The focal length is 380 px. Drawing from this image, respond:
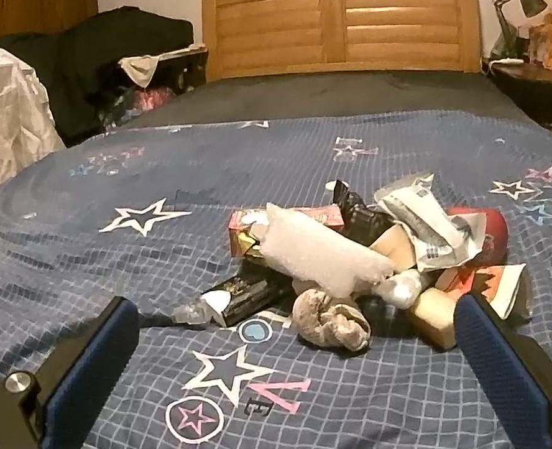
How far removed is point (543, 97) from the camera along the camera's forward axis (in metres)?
1.123

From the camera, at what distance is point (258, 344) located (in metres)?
0.314

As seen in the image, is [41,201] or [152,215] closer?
[152,215]

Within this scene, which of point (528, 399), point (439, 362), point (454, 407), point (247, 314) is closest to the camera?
point (528, 399)

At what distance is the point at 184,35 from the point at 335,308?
212.4 cm

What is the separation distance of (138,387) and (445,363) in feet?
0.774

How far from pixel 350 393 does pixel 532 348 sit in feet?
0.646

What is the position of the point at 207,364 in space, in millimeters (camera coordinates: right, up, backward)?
(-56, -112, -289)

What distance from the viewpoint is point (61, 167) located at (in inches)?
35.03

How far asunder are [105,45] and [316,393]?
1957mm

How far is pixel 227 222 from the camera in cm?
53.3

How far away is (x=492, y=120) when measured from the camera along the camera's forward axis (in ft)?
2.786

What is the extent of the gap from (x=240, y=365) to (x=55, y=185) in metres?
0.698

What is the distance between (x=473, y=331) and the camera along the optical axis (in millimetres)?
100

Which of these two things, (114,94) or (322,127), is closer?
(322,127)

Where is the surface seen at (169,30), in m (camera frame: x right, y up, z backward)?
(-0.626, 1.092, -1.918)

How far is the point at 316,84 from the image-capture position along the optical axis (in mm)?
1563

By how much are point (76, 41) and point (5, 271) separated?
67.14 inches

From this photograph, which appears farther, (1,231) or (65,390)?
(1,231)

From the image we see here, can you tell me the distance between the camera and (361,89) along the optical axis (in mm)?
1382

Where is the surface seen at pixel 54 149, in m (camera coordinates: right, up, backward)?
(-0.878, 0.276, -1.302)

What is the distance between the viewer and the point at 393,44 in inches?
67.03

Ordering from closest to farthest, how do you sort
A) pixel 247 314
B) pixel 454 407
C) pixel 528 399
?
pixel 528 399 < pixel 454 407 < pixel 247 314
